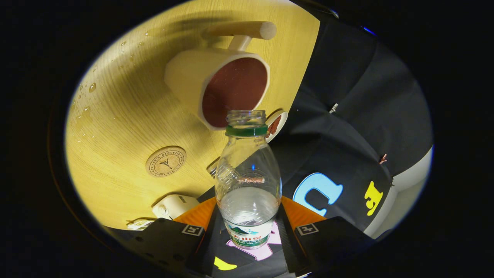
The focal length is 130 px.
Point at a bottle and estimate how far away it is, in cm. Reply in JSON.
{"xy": [247, 187], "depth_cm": 9.0}
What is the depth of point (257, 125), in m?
0.09
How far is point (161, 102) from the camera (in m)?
0.14
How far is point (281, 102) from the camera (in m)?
0.48
